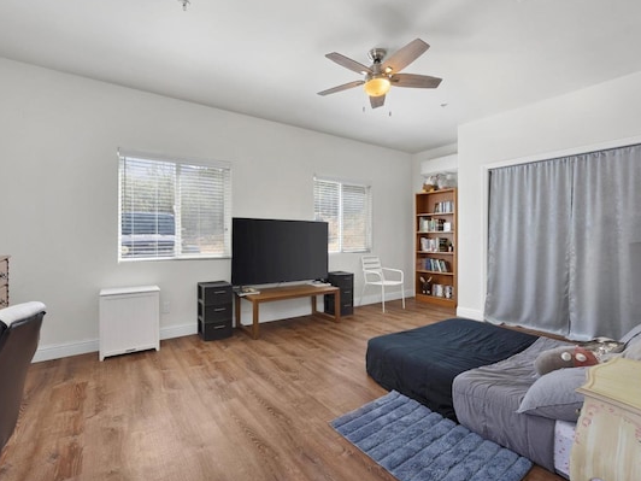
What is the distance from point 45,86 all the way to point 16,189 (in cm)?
107

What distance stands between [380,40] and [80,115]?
10.3 ft

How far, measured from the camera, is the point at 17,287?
313 cm

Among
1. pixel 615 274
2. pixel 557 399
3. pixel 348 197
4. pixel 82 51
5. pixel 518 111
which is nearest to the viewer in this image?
pixel 557 399

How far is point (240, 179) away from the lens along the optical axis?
4.37 m

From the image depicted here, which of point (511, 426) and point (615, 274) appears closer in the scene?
point (511, 426)

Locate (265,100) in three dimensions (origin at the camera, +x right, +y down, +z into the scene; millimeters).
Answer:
(-672, -1719, 3932)

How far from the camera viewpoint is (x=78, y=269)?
11.1 feet

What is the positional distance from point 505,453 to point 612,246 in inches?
116

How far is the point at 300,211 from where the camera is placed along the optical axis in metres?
4.94

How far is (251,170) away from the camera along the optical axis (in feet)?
14.6

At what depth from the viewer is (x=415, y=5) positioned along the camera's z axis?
7.45 feet

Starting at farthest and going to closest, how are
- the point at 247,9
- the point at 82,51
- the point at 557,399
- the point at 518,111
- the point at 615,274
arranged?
the point at 518,111 > the point at 615,274 > the point at 82,51 > the point at 247,9 > the point at 557,399

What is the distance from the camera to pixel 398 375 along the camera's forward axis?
8.23ft

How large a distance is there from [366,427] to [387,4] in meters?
2.91

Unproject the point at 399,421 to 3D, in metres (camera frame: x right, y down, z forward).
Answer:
(0.53, 1.21, 2.12)

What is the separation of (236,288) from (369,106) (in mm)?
2957

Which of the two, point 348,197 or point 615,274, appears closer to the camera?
point 615,274

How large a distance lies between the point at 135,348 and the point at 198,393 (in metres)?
1.27

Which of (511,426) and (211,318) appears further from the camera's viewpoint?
(211,318)

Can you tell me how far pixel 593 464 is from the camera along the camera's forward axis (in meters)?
1.16

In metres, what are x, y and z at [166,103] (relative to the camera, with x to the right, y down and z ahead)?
(-1.84, -1.65, 3.86)

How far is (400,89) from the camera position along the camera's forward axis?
11.9 ft
